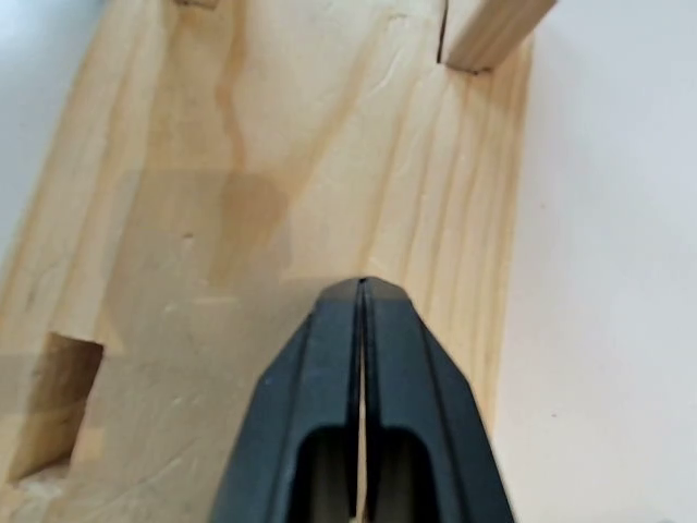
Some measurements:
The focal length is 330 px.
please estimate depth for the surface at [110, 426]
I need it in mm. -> 84 mm
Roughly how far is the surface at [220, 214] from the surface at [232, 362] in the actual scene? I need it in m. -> 0.043 m
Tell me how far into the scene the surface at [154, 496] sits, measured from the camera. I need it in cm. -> 8.3 cm
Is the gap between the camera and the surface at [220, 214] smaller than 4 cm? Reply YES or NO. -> NO
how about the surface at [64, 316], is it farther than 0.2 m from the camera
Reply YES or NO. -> NO
